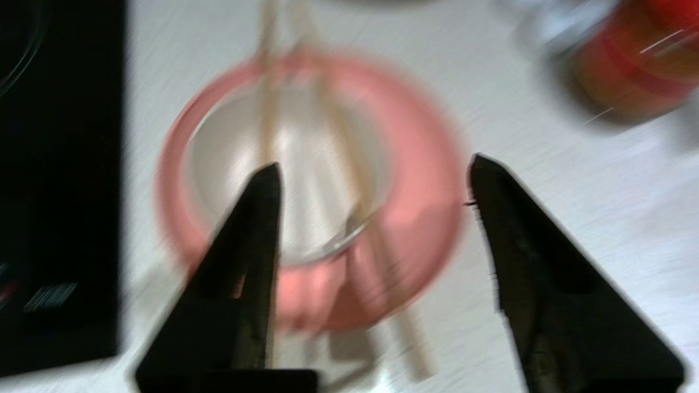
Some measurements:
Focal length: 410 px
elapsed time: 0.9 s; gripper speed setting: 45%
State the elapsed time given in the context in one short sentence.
The elapsed time is 0.9 s.

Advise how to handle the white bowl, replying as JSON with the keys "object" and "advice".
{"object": "white bowl", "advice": "Move the sticks lying across it first, then grip the rim gently and keep it level."}

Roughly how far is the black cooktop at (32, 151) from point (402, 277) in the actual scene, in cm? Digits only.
25

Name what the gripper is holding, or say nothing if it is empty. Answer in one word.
Nothing

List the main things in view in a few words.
Pink plate, white bowl, chopsticks, red-and-brown jar, black panel

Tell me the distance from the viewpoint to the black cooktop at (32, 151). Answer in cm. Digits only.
26

